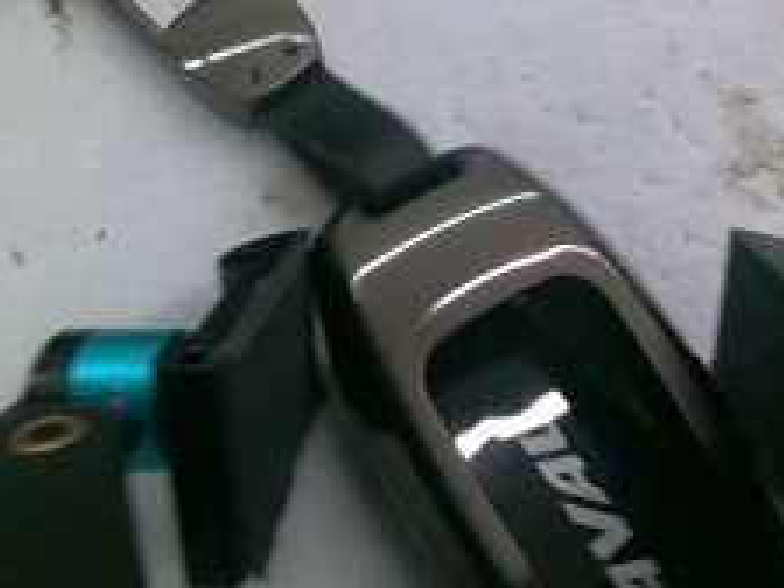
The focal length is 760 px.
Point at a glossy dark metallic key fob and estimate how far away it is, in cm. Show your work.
Pixel: (568, 463)
Endpoints: (423, 542), (715, 389)
Span in pixels = sqrt((715 - 423)^2 + (542 - 389)^2) = 330 px
Actual span ≈ 3.7 cm
Depth = focal length * actual span / span in pixels = 760 * 3.7 / 330 = 8.5 cm
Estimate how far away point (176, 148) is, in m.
0.118
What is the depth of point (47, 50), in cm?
12.2
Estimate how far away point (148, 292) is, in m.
0.110
